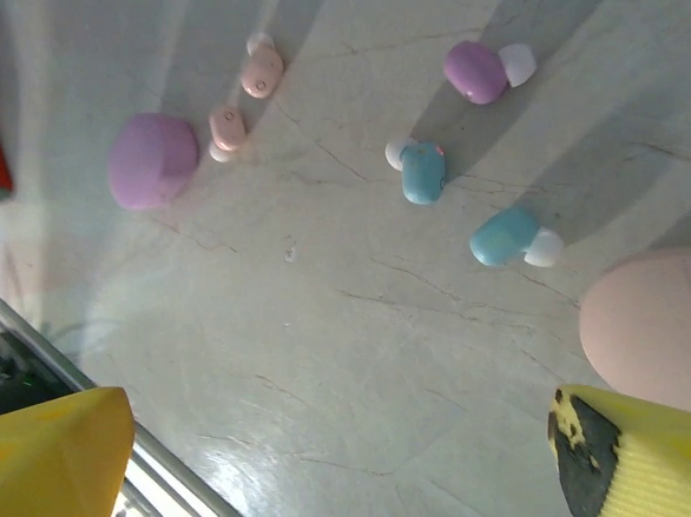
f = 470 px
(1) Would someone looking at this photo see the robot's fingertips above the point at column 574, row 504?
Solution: Yes
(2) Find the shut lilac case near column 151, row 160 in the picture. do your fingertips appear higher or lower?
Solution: Lower
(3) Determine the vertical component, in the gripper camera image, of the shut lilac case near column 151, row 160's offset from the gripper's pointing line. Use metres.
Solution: 0.004 m up
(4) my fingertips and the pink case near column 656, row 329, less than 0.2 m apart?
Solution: Yes
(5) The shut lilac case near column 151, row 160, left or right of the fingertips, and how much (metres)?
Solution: 0.093 m left
